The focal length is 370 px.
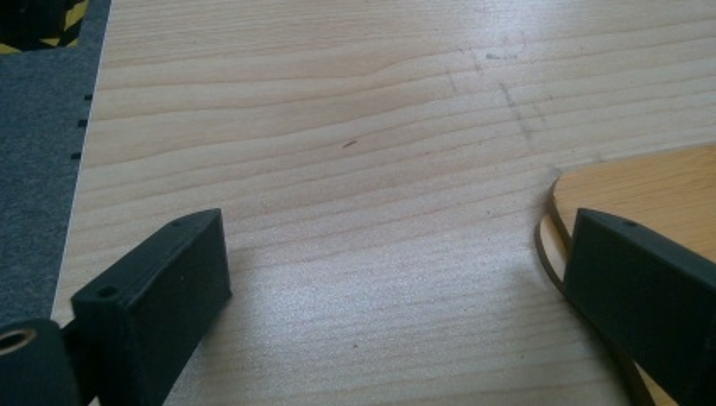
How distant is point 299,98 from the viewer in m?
0.132

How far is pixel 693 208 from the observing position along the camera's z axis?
10.9 cm

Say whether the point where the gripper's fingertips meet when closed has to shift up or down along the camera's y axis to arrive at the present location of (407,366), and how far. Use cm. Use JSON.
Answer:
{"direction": "down", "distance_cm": 3.4}

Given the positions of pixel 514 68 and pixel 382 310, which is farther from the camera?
pixel 514 68

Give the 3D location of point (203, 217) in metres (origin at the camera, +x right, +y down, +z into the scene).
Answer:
(-0.035, 0.003, 0.082)

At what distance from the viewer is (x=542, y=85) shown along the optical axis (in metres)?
0.140

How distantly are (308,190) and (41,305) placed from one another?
0.873m

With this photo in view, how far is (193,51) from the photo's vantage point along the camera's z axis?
0.142 metres

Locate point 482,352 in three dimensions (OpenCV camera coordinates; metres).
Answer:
(0.032, 0.039, 0.094)

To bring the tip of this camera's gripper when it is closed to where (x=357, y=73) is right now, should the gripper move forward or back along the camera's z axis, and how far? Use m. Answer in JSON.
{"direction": "forward", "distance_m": 0.026}

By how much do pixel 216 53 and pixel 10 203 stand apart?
3.221ft

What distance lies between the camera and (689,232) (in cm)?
10.5

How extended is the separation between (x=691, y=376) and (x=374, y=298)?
6.5 cm

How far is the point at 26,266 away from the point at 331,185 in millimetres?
927

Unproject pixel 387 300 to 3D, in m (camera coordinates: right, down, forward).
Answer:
(0.008, 0.027, 0.100)

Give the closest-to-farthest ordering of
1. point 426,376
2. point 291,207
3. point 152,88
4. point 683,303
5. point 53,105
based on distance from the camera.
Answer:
point 683,303, point 426,376, point 291,207, point 152,88, point 53,105

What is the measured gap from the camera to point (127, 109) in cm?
12.7

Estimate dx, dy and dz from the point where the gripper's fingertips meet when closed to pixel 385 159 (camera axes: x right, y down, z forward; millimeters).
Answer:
(-1, -22, 8)

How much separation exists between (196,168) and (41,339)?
73 mm

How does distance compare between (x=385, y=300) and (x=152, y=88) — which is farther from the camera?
(x=152, y=88)

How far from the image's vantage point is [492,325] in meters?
0.097

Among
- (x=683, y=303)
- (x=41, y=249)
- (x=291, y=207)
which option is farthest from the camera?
(x=41, y=249)

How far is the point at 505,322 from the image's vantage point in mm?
98

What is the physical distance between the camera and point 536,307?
3.94 inches

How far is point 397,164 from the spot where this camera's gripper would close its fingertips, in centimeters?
2.1

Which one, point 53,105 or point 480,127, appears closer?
point 480,127

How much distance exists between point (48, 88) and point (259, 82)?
1183 mm
